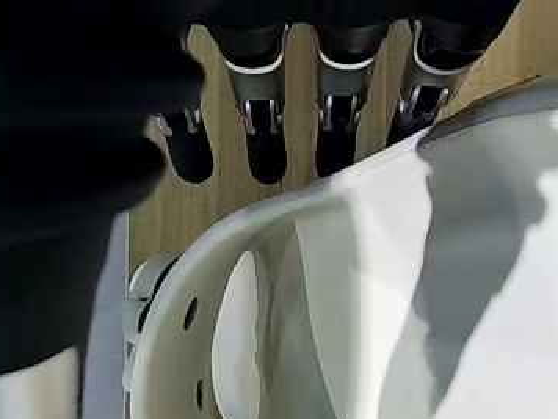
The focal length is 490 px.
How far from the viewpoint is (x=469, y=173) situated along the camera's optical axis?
147 millimetres

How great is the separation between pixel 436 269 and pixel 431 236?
1.2cm

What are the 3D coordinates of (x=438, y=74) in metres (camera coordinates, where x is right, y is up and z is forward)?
(0.039, 0.032, 0.123)

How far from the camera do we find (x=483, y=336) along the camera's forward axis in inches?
6.29

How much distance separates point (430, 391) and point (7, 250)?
0.507 ft

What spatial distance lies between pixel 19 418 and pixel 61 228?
2.9 cm

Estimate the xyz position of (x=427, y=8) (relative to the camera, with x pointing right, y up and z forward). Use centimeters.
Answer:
(2.5, 3.4, 8.7)

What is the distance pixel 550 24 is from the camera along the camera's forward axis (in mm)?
183

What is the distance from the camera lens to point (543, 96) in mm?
133

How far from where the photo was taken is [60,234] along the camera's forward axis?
0.06 m

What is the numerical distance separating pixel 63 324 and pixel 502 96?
12.3 centimetres

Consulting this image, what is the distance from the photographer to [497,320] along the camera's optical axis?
156mm

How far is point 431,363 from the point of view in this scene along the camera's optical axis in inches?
6.71

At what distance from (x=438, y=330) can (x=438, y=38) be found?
101 mm

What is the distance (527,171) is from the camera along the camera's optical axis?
14.2cm

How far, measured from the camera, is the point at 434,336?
169 mm

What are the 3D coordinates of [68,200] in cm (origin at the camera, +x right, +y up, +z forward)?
(-2.4, 0.1, 5.8)
